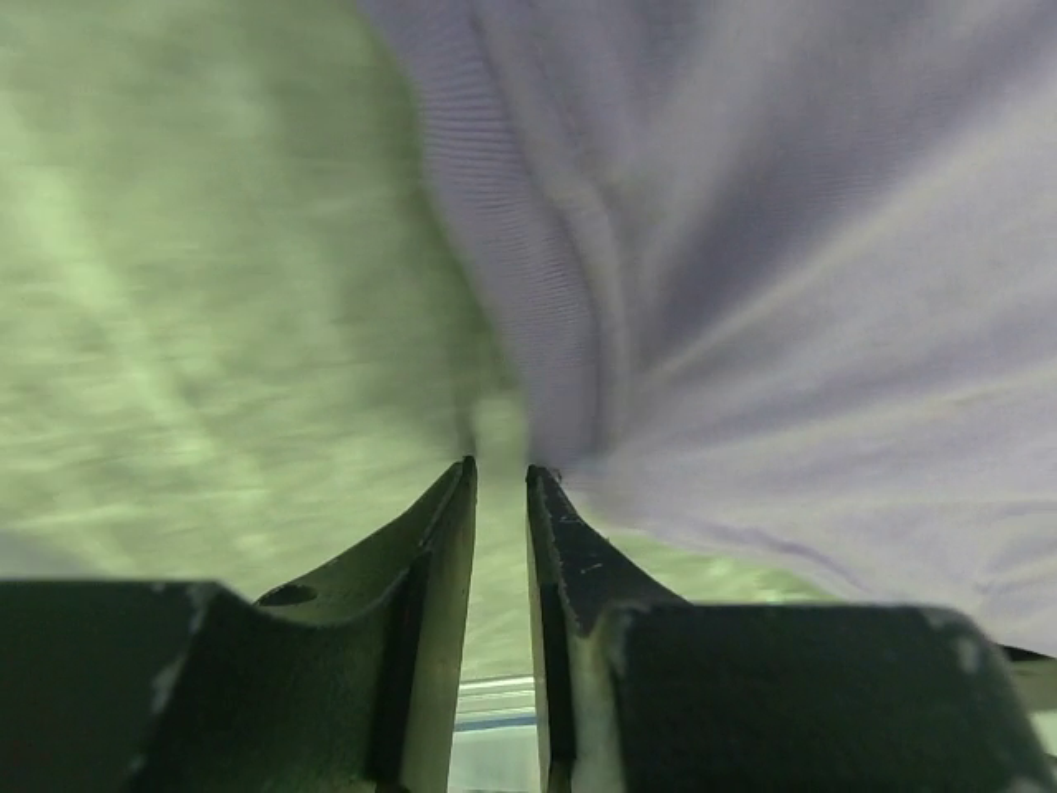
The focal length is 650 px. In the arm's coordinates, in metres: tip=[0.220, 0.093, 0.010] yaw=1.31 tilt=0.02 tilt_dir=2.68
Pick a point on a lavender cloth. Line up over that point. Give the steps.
Lavender cloth: at (753, 227)
Where the gripper would land: (501, 456)
Error right in the picture ≈ 0.043 m
Error up in the picture ≈ 0.065 m
Picture right, in the arm's axes = (cos(yaw), sin(yaw)) = (cos(1.31), sin(1.31)) = (0.258, 0.966)
Picture up, in the arm's axes = (-sin(yaw), cos(yaw)) = (-0.966, 0.258)
Move = error right × picture right + error up × picture up = 0.043 × (0.258, 0.966) + 0.065 × (-0.966, 0.258) = (-0.052, 0.058) m
Target = tip + move = (0.220, 0.093) + (-0.052, 0.058) = (0.168, 0.151) m
Distance to move = √((-0.052)² + 0.058²) = 0.078 m
Already lined up (within 0.02 m)? 0.078 ≥ 0.02, so no
